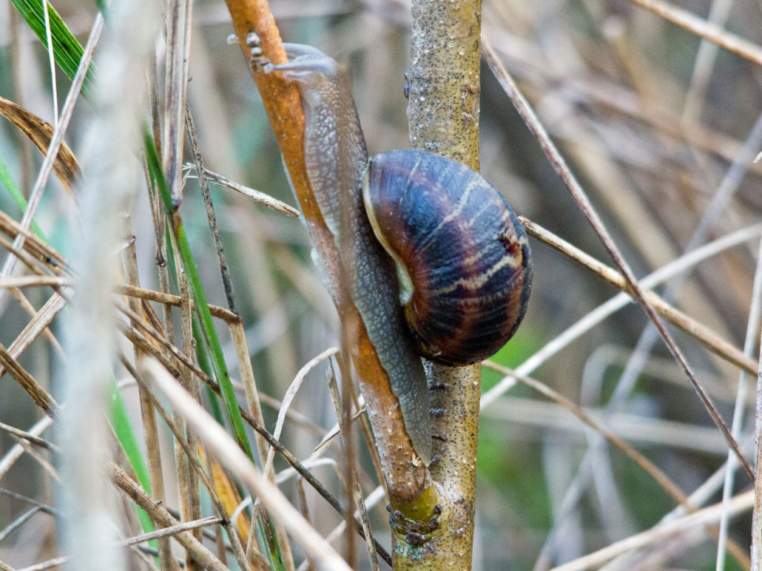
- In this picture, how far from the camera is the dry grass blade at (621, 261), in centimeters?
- 14.5cm.
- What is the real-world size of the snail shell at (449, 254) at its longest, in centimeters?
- 3.2cm.
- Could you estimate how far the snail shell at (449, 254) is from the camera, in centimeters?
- 14.6cm.
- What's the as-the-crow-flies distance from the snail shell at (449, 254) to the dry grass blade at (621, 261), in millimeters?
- 25mm.
